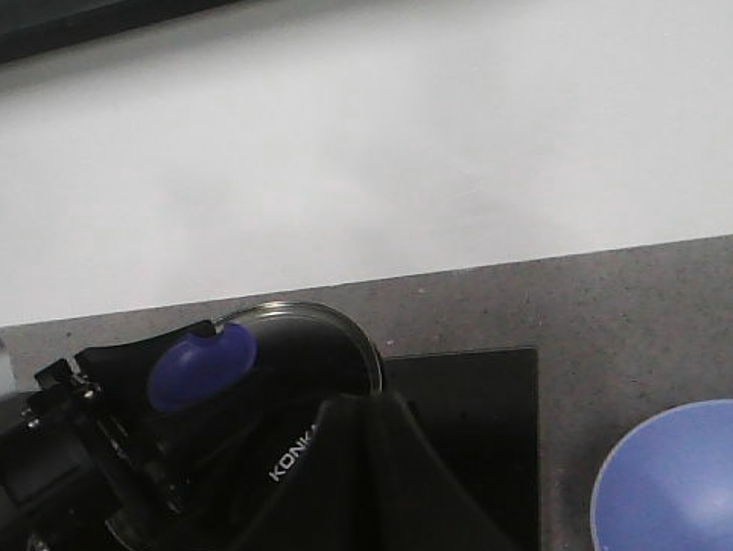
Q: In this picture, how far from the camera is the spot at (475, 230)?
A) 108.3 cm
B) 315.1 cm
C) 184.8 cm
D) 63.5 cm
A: D
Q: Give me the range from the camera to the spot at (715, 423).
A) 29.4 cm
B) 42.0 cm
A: B
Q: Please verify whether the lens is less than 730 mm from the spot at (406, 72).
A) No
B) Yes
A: B
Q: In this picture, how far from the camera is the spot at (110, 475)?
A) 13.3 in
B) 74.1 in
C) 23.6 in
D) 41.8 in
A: A
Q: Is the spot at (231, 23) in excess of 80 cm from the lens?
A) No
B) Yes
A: A
